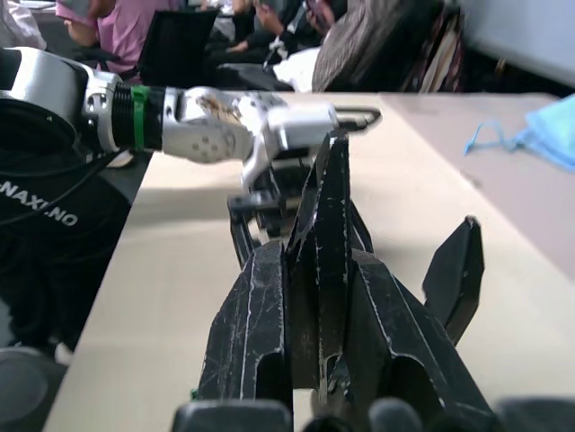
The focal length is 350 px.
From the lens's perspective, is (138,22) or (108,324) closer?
(108,324)

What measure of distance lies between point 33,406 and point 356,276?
1.074 ft

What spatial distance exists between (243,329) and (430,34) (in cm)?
118.5

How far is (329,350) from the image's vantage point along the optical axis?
79mm

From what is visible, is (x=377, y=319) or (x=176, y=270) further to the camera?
(x=176, y=270)

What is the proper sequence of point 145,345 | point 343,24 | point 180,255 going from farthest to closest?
1. point 343,24
2. point 180,255
3. point 145,345

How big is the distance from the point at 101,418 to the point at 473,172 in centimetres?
45.6

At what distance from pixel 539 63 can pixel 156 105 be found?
3.207 ft

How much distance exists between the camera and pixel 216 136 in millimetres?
306

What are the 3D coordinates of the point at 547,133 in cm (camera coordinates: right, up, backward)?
(37.8, 11.9, -51.4)

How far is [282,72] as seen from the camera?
1.286 metres

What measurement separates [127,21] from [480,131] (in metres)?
1.286

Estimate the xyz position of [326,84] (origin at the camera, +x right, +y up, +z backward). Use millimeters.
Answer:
(123, 430, -1162)

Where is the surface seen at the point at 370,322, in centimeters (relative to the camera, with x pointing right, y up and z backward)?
(1.5, -2.0, -6.6)

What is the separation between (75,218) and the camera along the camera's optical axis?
57.0 centimetres

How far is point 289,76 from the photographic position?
1259mm

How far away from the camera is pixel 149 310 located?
0.251 m

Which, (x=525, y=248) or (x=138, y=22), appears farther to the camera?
(x=138, y=22)

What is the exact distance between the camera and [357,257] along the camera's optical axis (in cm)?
8.3

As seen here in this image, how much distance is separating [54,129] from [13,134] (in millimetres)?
34

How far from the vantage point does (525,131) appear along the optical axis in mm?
537

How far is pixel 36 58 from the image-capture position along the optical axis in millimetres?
262

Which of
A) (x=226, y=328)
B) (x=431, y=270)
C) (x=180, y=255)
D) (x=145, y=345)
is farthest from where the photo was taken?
(x=180, y=255)
